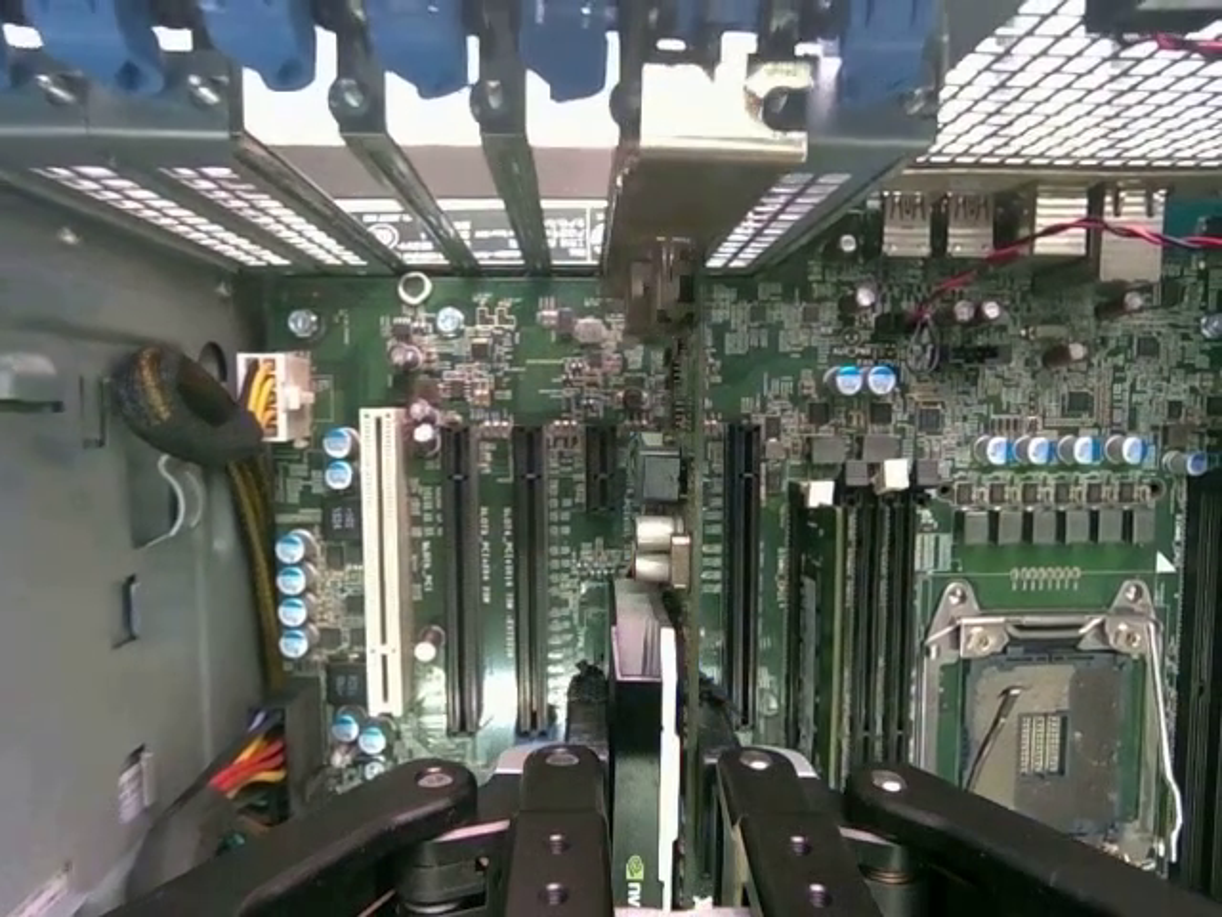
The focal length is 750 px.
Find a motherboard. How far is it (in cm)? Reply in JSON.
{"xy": [923, 514], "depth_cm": 22.5}
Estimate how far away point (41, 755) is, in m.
0.135
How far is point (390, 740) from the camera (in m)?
0.222
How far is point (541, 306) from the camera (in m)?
0.218
